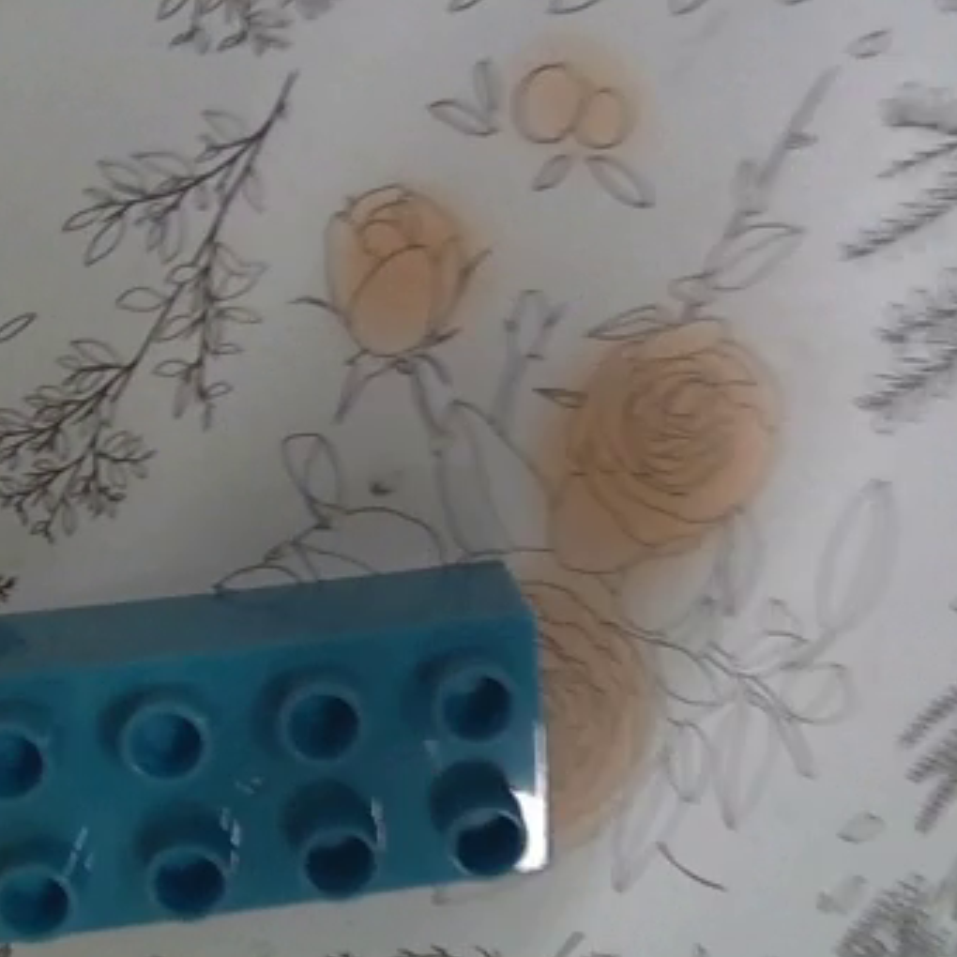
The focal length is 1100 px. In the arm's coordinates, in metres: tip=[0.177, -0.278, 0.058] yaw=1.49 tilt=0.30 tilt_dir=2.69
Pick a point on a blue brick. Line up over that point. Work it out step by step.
Blue brick: at (195, 755)
Where the gripper would land: (432, 734)
Gap right in the picture ≈ -0.025 m
Gap up in the picture ≈ 0.001 m
Picture right, in the arm's axes = (cos(yaw), sin(yaw)) = (cos(1.49), sin(1.49)) = (0.081, 0.997)
Picture up, in the arm's axes = (-sin(yaw), cos(yaw)) = (-0.997, 0.081)
Move = gap right * picture right + gap up * picture up = -0.025 * (0.081, 0.997) + 0.001 * (-0.997, 0.081) = (-0.003, -0.025) m
Target = tip + move = (0.177, -0.278) + (-0.003, -0.025) = (0.174, -0.303) m
Length of the move = sqrt((-0.003)^2 + (-0.025)^2) = 0.025 m
Lined up before moving (within 0.02 m)? 0.025 >= 0.02, so no
